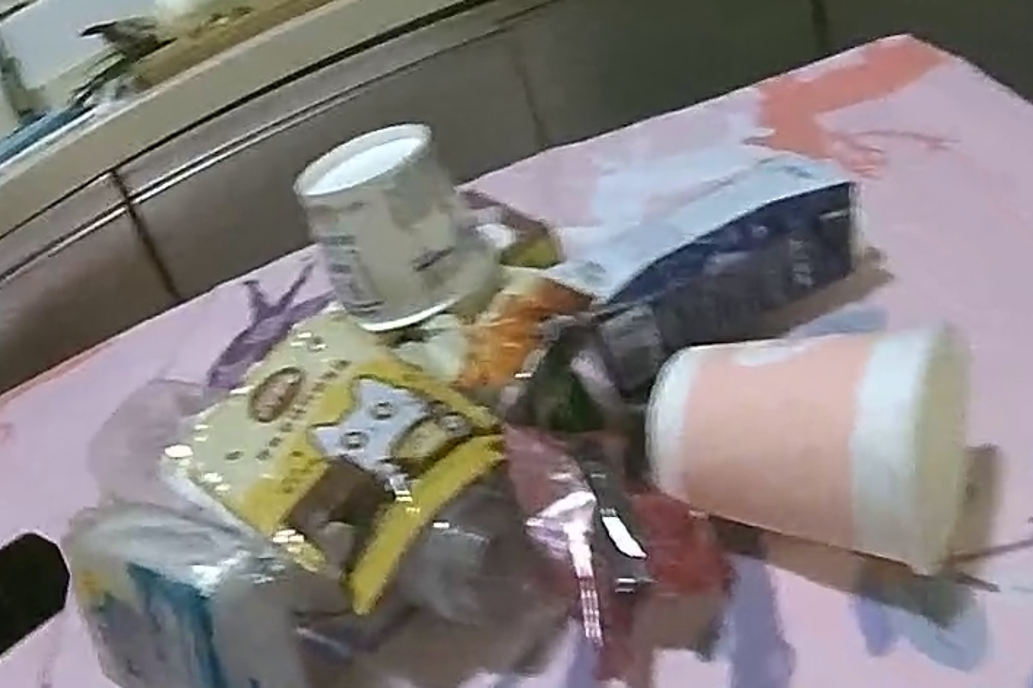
What width must the gripper clear to close on the pink cup? Measure in m.
0.056
How far away from the viewer does the pink cup sit? Measure in m.
0.231
